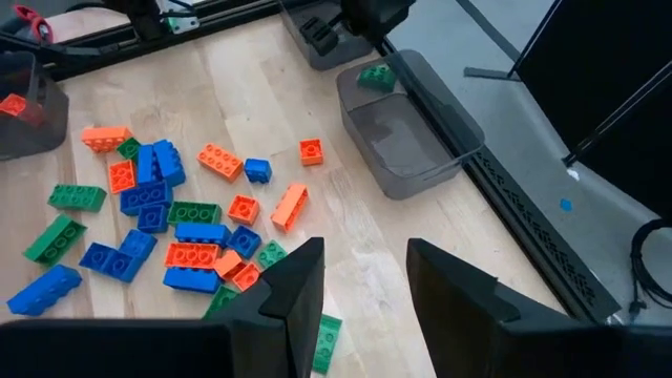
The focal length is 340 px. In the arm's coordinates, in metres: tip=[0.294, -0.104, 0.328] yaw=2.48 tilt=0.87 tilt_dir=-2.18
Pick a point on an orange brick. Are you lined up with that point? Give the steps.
Orange brick: at (217, 159)
Spot straight below the gripper: (363, 344)
Error right in the image ≈ -0.207 m
Error up in the image ≈ 0.246 m
Image right, in the arm's axes = (cos(yaw), sin(yaw)) = (cos(2.48), sin(2.48)) = (-0.789, 0.614)
Image up, in the arm's axes = (-sin(yaw), cos(yaw)) = (-0.614, -0.789)
Move = error right × image right + error up × image up = -0.207 × (-0.789, 0.614) + 0.246 × (-0.614, -0.789) = (0.012, -0.321) m
Goal = tip + move = (0.294, -0.104) + (0.012, -0.321) = (0.306, -0.425) m
Distance to move = √(0.012² + (-0.321)²) = 0.321 m
Lined up (within 0.02 m)? 0.321 ≥ 0.02, so no
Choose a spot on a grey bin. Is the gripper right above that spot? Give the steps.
Grey bin: at (412, 161)
Spot straight below the gripper: (363, 344)
Error right in the image ≈ 0.081 m
Error up in the image ≈ 0.256 m
Image right, in the arm's axes = (cos(yaw), sin(yaw)) = (cos(2.48), sin(2.48)) = (-0.789, 0.614)
Image up, in the arm's axes = (-sin(yaw), cos(yaw)) = (-0.614, -0.789)
Move = error right × image right + error up × image up = 0.081 × (-0.789, 0.614) + 0.256 × (-0.614, -0.789) = (-0.221, -0.152) m
Goal = tip + move = (0.294, -0.104) + (-0.221, -0.152) = (0.073, -0.256) m
Distance to move = √((-0.221)² + (-0.152)²) = 0.268 m
Lined up (within 0.02 m)? 0.268 ≥ 0.02, so no
